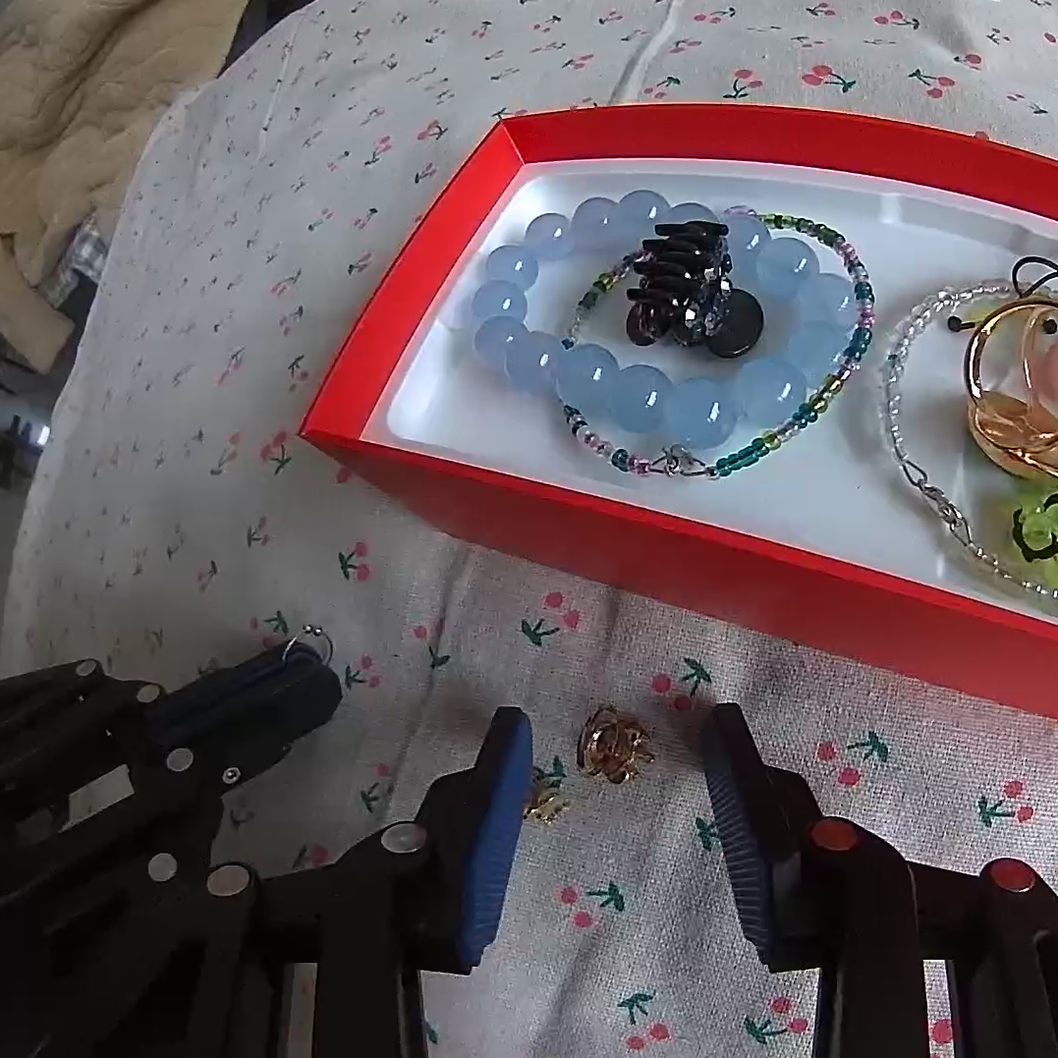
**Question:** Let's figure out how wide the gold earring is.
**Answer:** 1.5 cm

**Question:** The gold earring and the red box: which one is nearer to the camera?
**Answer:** the red box

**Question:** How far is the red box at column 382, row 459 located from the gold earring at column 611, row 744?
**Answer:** 7.3 cm

